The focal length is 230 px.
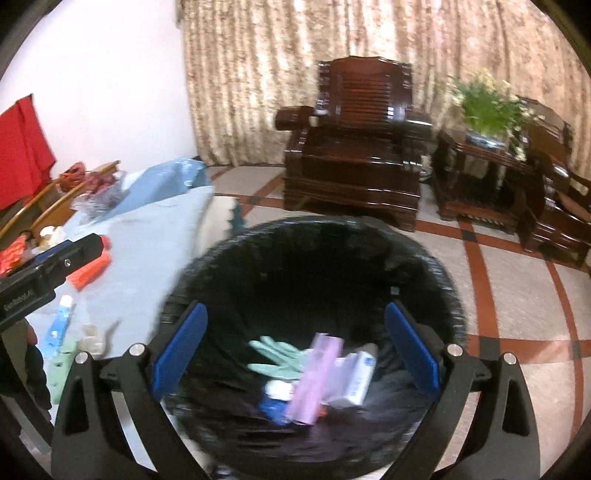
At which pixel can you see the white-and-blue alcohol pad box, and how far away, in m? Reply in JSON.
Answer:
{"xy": [358, 376], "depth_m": 0.285}

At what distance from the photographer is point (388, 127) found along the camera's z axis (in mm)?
1326

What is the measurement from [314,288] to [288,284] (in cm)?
4.3

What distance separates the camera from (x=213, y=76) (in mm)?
1739

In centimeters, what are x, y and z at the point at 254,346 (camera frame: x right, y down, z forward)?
(-7.4, 18.4, 36.6)

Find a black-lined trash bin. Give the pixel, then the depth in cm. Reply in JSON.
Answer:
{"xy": [317, 236], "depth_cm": 33.5}

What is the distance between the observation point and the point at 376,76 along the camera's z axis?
1215mm

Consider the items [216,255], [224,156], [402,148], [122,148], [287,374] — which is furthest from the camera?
[224,156]

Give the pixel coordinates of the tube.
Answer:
[61,321]

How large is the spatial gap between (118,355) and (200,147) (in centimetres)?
263.0

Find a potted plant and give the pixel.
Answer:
[487,110]

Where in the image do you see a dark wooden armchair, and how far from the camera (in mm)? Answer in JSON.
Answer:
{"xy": [354, 147], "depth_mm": 1246}

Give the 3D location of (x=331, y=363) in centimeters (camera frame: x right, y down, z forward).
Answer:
(6.0, 20.8, 34.7)

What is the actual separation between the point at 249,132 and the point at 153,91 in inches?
44.74

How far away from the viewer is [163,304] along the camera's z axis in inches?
8.97

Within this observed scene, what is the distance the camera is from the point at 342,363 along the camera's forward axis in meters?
0.344

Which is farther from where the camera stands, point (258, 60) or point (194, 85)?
point (194, 85)

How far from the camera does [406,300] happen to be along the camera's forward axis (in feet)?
0.850

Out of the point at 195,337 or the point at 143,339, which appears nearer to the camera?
the point at 195,337

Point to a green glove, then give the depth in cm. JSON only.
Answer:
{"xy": [277, 358], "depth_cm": 36.3}

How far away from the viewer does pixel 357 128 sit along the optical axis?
1413mm

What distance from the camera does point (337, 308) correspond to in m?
0.375

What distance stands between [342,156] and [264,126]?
120.6 cm
